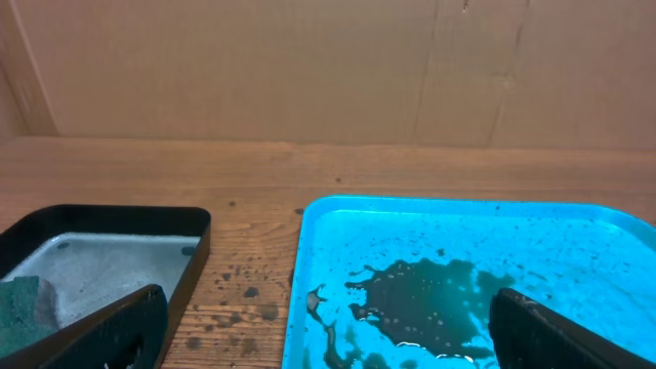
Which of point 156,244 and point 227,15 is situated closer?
point 156,244

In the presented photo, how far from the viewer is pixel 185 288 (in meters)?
0.280

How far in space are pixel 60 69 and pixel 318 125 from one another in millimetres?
444

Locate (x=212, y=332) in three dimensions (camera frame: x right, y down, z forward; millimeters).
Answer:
(-95, 119, 269)

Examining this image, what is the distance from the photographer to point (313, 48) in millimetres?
543

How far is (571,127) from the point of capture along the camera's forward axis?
60.7 cm

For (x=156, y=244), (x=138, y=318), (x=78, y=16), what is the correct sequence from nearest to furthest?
1. (x=138, y=318)
2. (x=156, y=244)
3. (x=78, y=16)

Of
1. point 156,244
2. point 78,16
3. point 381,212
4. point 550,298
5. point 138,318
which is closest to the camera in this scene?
point 138,318

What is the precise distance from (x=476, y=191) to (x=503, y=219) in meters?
0.076

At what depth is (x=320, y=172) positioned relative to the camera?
20.13 inches

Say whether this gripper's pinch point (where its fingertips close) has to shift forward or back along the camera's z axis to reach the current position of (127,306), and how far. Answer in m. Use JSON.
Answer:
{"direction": "back", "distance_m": 0.018}

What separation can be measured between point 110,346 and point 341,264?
275 millimetres

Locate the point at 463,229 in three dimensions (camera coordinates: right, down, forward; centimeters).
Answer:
(16.0, 5.1, 39.4)

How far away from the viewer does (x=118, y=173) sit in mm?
489

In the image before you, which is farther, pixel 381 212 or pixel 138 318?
pixel 381 212

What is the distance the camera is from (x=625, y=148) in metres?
0.625

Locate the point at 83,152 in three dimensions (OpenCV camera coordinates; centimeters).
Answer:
(-40.6, -5.6, 54.5)

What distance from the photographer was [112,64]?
0.552 m

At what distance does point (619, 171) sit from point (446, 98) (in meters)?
0.310

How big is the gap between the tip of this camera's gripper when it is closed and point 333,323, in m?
0.199

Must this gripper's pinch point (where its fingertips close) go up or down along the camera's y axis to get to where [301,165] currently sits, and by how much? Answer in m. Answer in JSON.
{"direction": "up", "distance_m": 0.066}

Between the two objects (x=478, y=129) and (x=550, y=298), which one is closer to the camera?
(x=550, y=298)

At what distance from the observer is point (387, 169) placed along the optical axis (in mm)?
529

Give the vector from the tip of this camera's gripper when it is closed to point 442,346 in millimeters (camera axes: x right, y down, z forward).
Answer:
(90, 93, 166)

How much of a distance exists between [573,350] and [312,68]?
1.796 feet

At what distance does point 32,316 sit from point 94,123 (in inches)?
17.68

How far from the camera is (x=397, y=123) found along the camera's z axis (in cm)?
60.2
